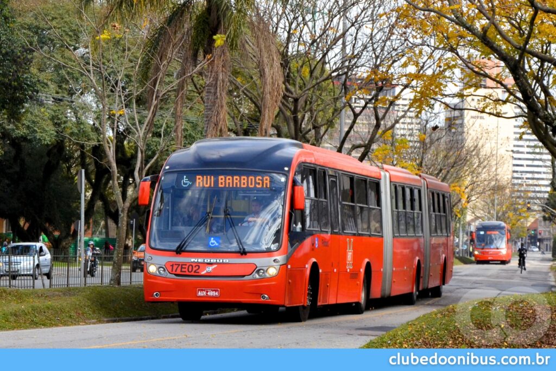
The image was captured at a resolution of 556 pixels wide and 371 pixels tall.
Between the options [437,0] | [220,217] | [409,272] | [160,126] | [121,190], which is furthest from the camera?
[121,190]

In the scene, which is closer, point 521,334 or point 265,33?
point 521,334

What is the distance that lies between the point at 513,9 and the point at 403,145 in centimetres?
1523

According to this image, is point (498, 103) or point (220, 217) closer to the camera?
point (220, 217)

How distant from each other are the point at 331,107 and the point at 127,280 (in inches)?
492

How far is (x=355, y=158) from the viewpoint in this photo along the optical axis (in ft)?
76.4

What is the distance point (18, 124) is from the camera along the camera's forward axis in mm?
44031

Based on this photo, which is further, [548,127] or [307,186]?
[548,127]

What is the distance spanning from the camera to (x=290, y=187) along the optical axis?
684 inches

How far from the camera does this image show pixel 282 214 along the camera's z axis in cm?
1706

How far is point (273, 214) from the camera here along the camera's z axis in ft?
55.8

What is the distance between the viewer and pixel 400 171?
86.8ft

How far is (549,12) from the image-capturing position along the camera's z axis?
15273 millimetres

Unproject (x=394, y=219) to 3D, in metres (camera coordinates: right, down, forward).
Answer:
(2.99, 0.86, 25.08)

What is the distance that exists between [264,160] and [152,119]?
5636 mm

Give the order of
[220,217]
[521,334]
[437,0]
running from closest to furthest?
[521,334] → [220,217] → [437,0]

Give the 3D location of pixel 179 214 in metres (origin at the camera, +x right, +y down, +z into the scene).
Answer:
(-1.73, 0.51, 17.22)

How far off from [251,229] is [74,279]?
38.3 ft

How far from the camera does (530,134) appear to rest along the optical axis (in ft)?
126

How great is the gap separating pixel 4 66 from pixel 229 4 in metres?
9.35

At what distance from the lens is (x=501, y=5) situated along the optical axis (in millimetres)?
20750

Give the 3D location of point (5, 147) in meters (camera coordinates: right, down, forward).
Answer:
(-15.19, -2.12, 54.56)

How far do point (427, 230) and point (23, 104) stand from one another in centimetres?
1281
